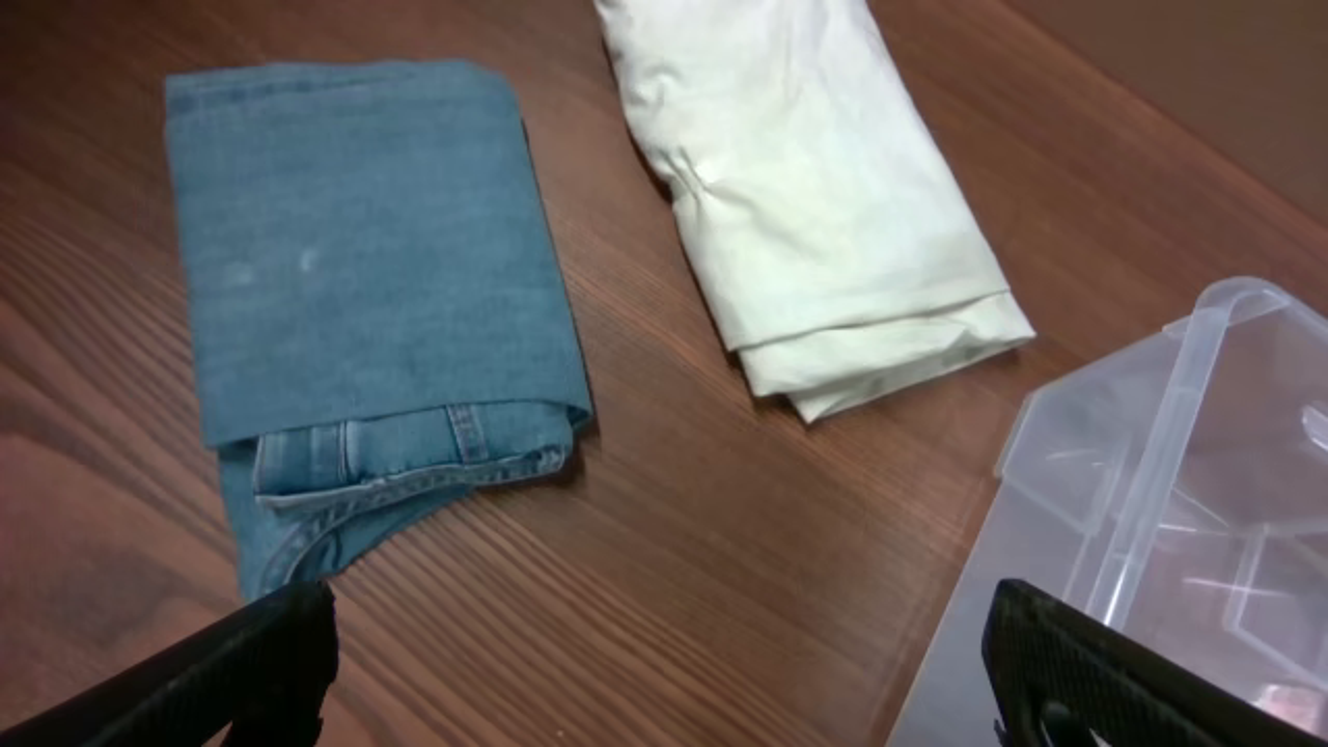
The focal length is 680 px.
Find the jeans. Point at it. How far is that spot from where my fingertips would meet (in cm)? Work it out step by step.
Where the fingertips would meet: pixel (658, 613), depth ≈ 9.5 cm
Jeans: pixel (395, 395), depth ≈ 30.7 cm
Ahead = object depth − fingertip depth = 30.7 − 9.5 = 21.2 cm
Right of the fingertips ≈ -12.2 cm
Down from the fingertips ≈ -2.5 cm
Distance = √(ahead² + right² + down²) = √(21.2² + (-12.2)² + (-2.5)²) = 24.6 cm
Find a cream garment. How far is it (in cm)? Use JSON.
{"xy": [845, 268], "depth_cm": 37.0}
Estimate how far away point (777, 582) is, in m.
0.37
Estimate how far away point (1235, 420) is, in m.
0.35
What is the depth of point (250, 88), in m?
0.34
